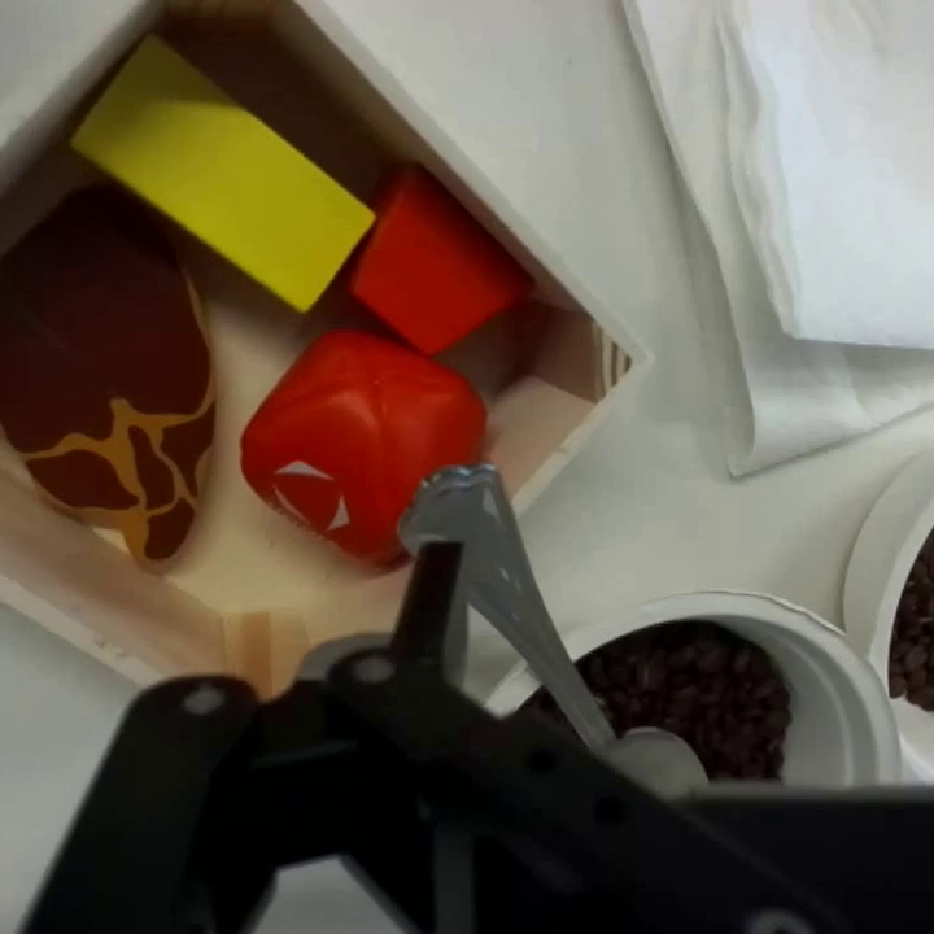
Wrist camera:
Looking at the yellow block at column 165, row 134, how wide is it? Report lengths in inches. Roughly 1.1 inches.
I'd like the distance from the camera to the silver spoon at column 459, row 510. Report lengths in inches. Approximately 7.4 inches.
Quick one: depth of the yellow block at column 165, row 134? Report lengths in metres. Approximately 0.206 metres.
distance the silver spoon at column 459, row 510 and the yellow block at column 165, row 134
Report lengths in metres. Approximately 0.105 metres.
